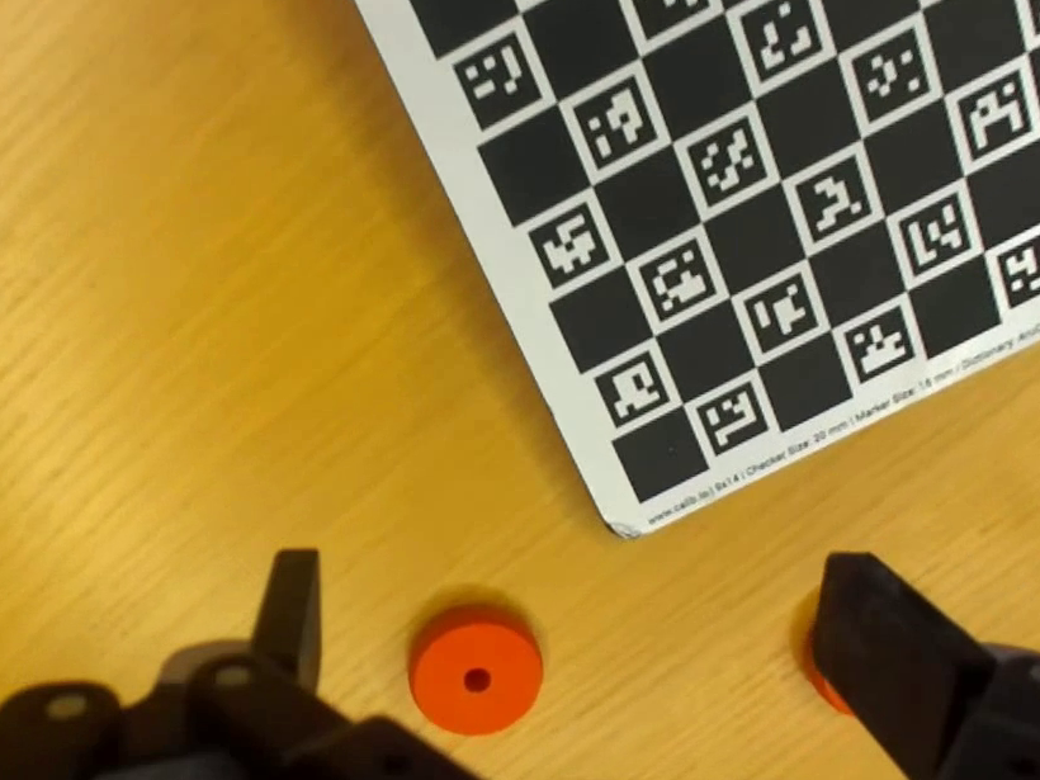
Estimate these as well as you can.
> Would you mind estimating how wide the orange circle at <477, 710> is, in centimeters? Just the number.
4
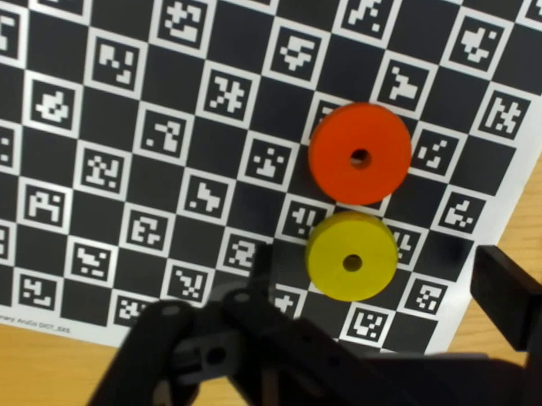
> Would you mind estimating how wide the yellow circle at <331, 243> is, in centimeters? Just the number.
4
